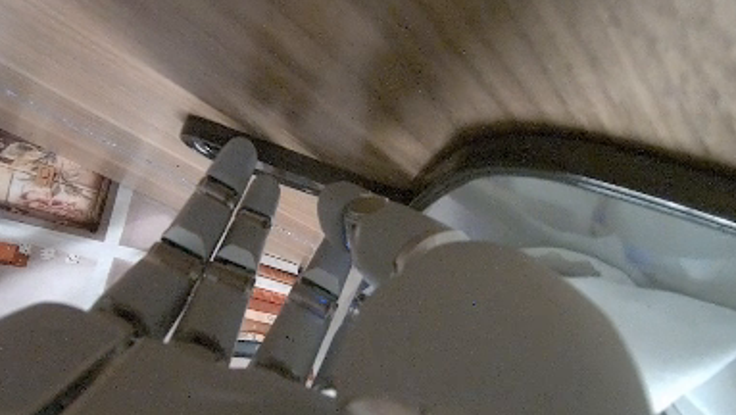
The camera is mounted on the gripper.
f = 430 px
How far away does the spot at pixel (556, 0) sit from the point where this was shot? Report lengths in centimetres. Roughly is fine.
7 cm
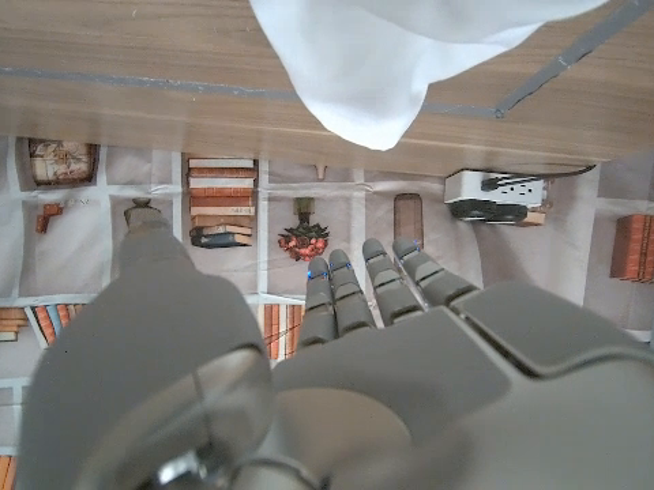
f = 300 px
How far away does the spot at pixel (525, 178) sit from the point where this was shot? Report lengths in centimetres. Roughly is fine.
52 cm
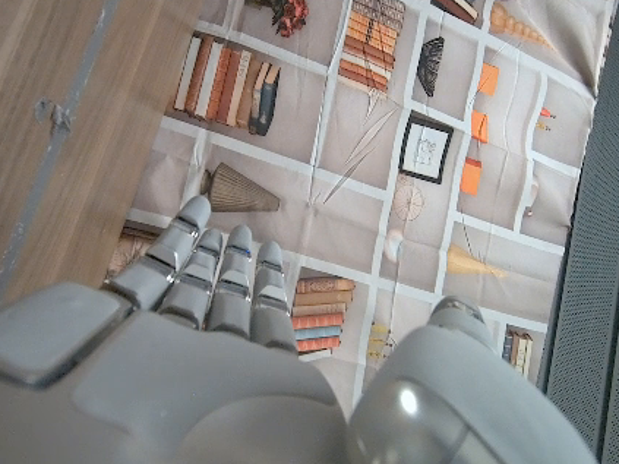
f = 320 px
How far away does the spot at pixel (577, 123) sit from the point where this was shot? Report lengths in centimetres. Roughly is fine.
82 cm
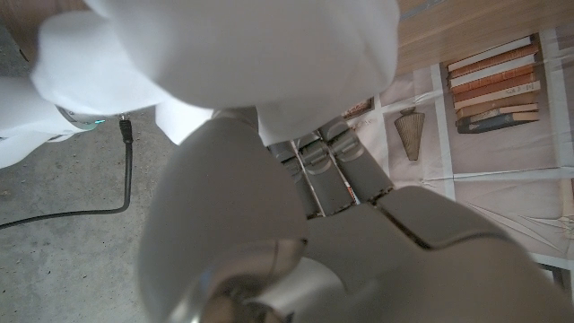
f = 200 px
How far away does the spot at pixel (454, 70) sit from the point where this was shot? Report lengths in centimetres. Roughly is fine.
48 cm
